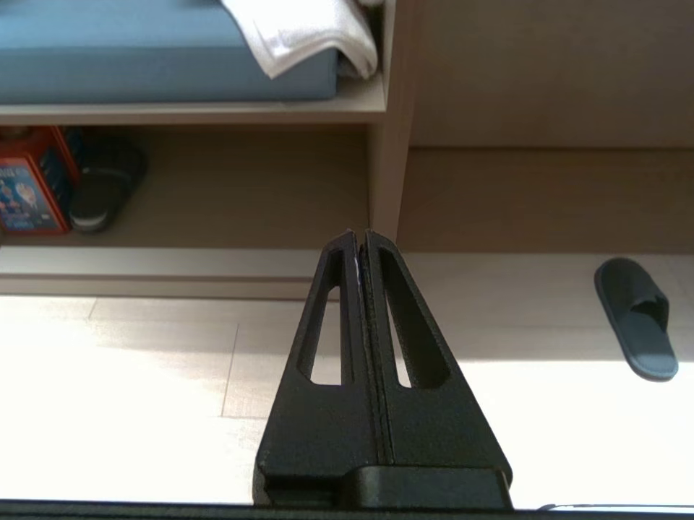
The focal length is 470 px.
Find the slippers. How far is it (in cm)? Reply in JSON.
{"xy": [637, 318], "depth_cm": 89.0}
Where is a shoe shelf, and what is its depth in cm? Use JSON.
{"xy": [178, 263], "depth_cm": 94.6}
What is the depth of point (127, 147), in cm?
109.8
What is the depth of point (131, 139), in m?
1.203
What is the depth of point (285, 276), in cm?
92.1
